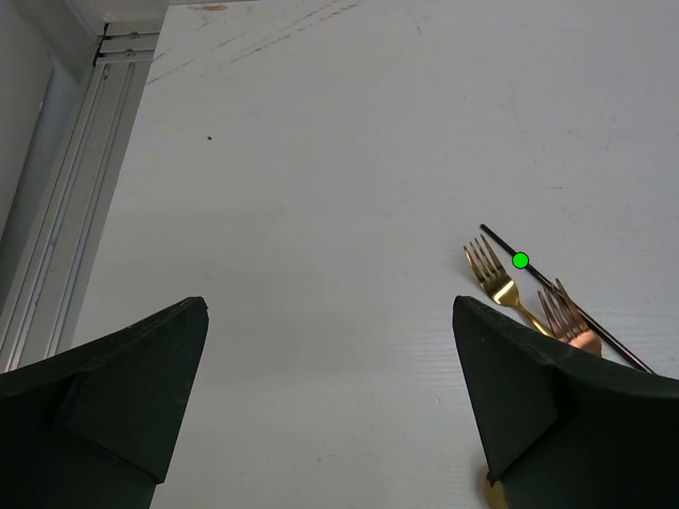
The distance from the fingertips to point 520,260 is 23.2 cm.
